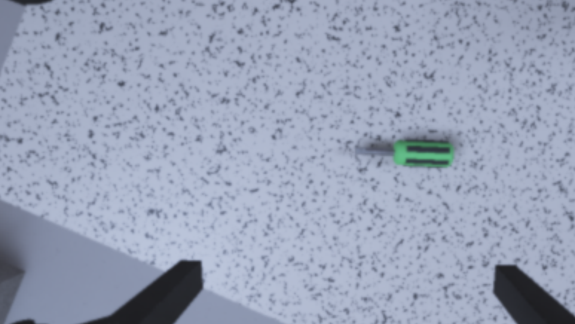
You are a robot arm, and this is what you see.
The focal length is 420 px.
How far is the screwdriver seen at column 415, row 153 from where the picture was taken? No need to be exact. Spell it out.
thirty-eight centimetres
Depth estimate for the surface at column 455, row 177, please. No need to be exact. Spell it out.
forty-one centimetres
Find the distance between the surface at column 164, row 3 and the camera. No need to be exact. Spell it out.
forty-three centimetres
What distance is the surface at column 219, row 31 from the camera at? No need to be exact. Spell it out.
forty-two centimetres
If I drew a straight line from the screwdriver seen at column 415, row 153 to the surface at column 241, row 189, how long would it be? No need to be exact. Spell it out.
eighteen centimetres
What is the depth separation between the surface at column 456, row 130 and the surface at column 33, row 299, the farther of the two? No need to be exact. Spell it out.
one hundred one centimetres
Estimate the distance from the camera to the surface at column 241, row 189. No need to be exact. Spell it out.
forty-four centimetres
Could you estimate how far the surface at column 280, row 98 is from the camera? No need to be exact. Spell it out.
forty-two centimetres
